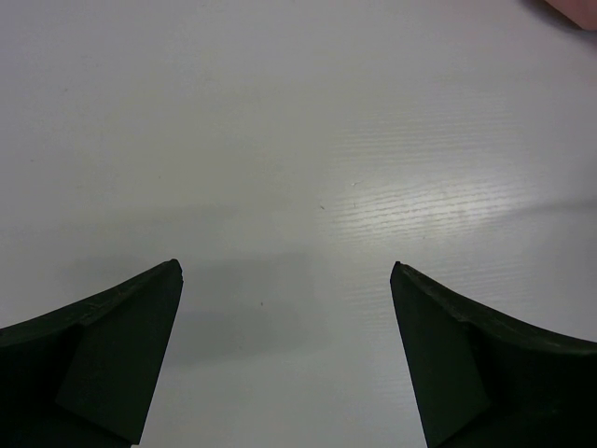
Input: How far is the spot at pixel 29,101 from where the picture was taken? I need it in cm.
Output: Around 29.7 cm.
Input: How far away from the viewer does the spot at pixel 291,284 sit? I need it in cm.
Output: Around 29.8 cm.
Input: distance from camera to the spot at pixel 377,21? I need it in cm.
Output: Around 30.0 cm.
Input: So how far away from us is the spot at pixel 349,400 in this picture? I need it in cm.
Output: Around 29.8 cm.
Input: Using depth, how far is the spot at pixel 291,284 from the spot at pixel 44,320? I need it in cm.
Output: Around 21.9 cm.
Input: what depth is the spot at pixel 31,49 at
I need it in cm.
Output: Around 29.6 cm.
